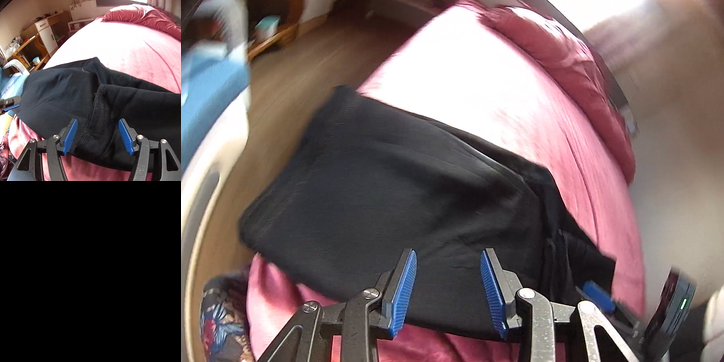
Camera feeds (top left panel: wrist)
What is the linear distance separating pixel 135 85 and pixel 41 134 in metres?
0.235

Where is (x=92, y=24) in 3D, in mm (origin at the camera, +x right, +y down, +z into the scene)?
(5, -604, 621)

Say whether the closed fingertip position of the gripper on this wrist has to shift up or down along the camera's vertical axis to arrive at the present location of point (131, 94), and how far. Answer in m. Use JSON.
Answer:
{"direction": "up", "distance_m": 0.040}

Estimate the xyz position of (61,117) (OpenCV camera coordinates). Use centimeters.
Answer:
(-6.0, 5.4, 16.5)

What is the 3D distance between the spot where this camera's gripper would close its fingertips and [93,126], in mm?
21

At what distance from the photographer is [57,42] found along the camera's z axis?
53.97 inches

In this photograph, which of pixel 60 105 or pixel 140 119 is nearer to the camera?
pixel 140 119

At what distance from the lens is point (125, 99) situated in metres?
0.147

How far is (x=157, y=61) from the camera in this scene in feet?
0.721

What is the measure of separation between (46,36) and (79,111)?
1.438 meters

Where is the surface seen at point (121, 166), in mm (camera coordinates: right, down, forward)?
(50, 127, 94)

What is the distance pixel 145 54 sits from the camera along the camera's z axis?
0.247 meters

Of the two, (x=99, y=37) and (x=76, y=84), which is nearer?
(x=76, y=84)

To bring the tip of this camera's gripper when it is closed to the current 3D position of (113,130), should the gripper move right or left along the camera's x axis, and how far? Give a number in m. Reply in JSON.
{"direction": "right", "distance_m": 0.028}

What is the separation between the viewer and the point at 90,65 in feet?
0.739

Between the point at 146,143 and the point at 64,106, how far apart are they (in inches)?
6.38

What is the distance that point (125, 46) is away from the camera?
0.286 m

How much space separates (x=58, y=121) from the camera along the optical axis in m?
0.161

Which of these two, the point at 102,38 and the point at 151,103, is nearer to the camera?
the point at 151,103

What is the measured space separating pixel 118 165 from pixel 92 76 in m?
0.190

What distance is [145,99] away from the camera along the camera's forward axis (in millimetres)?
131

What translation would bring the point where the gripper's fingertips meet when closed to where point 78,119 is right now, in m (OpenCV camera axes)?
(-0.034, 0.008, 0.032)

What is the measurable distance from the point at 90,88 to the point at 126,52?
0.194 m

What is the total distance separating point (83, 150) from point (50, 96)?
0.481 ft

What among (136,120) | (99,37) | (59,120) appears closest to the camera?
(136,120)

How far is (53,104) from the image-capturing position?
18.6 centimetres

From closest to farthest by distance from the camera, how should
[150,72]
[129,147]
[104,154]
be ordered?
1. [129,147]
2. [104,154]
3. [150,72]
